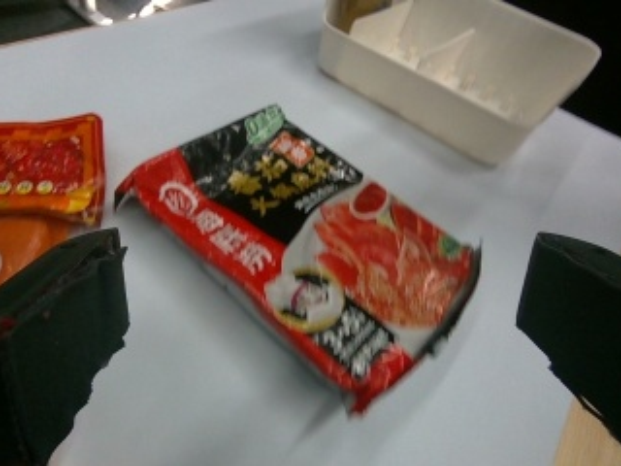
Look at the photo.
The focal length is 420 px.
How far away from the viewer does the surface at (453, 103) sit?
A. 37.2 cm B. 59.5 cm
A
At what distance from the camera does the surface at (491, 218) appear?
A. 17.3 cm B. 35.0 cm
B
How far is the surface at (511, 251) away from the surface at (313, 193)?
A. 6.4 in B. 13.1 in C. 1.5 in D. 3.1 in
A
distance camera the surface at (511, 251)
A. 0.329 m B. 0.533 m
A
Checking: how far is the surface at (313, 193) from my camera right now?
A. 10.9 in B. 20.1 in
A
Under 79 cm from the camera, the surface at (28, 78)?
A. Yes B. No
A
